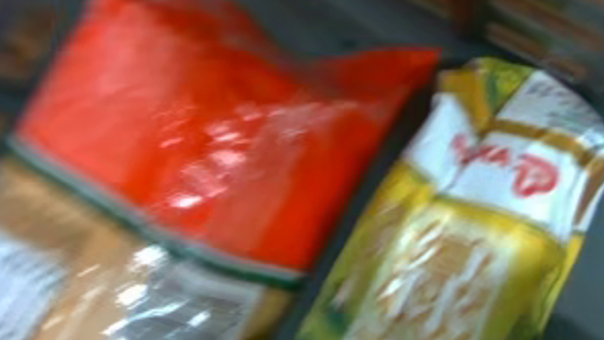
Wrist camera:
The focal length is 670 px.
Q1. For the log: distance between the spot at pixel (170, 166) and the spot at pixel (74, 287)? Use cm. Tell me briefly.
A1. Around 3.5 cm, point to point.

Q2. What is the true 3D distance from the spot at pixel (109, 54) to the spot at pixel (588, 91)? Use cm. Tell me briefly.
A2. Best guess: 11.3 cm.

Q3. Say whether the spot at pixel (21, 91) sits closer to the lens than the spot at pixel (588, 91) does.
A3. No.

